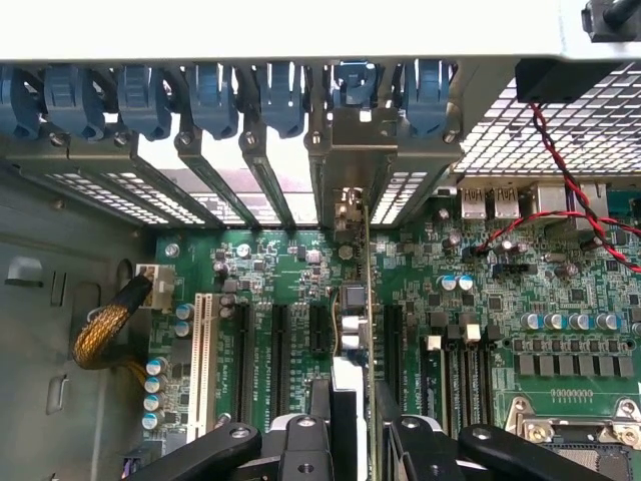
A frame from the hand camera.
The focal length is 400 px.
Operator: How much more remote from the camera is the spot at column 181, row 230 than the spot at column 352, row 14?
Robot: Approximately 146mm
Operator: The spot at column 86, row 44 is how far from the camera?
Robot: Approximately 83mm
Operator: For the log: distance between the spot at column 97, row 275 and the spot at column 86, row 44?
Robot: Approximately 130mm
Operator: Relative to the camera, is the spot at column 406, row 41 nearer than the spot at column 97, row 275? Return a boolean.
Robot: True
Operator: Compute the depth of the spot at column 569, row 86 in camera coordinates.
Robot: Approximately 95mm
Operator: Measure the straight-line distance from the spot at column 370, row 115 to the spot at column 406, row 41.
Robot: Approximately 38mm
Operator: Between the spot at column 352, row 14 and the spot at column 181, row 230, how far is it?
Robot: Approximately 175mm
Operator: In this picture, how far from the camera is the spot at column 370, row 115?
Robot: Approximately 119mm
